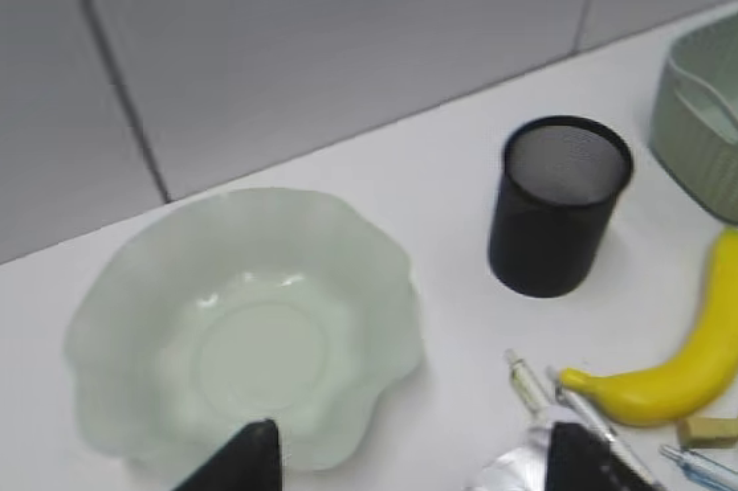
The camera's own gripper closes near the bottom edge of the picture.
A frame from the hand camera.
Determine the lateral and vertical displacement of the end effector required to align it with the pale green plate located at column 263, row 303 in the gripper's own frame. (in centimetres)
10.2 centimetres left; 9.9 centimetres down

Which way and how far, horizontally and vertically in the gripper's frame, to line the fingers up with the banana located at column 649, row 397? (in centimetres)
14.7 centimetres right; 12.3 centimetres down

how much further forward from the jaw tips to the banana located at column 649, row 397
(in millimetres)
approximately 245 millimetres

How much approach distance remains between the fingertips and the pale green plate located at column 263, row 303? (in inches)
approximately 13.2 inches

